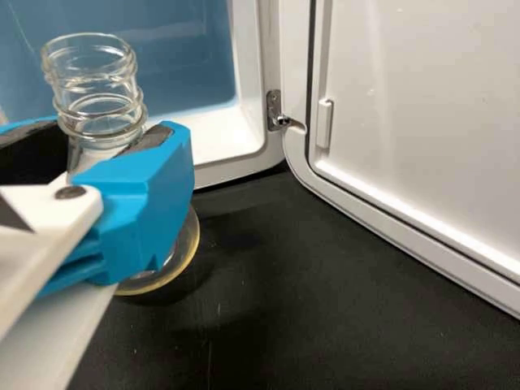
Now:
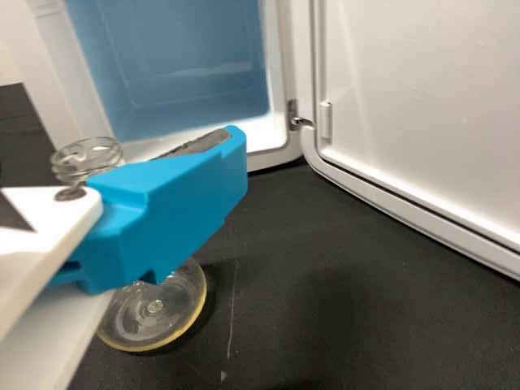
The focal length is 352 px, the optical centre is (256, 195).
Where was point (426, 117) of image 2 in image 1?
[496, 141]
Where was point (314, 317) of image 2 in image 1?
out of view
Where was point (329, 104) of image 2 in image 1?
[329, 102]
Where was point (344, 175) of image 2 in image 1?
[346, 196]
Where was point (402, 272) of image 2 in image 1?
[444, 354]
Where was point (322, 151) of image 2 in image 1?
[317, 164]
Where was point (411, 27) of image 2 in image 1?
out of view
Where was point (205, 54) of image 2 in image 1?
[145, 14]
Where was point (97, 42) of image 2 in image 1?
out of view
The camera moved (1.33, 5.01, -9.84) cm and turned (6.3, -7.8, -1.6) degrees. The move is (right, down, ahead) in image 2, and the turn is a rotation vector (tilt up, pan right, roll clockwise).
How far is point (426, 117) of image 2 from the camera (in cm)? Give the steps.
In image 1: (496, 141)
Lens distortion: small
Without the rotation = (496, 141) rotated by (-6.3, 7.8, 1.6) degrees = (572, 184)
Shift in x = 572 - 426 = 146 px
Pixels from centre = 572 - 256 = 316 px
Depth = (focal length * move right - pixels from centre * move ahead) / shift = (352 * 1.33 - 316 * (-9.84)) / 146 = (468.16 - (-3109.44)) / 146 = 3577.6 / 146 = 24.5 cm
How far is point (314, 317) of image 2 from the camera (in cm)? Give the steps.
In image 1: out of view, so can't triangulate
Estimated depth: about 24.0 cm
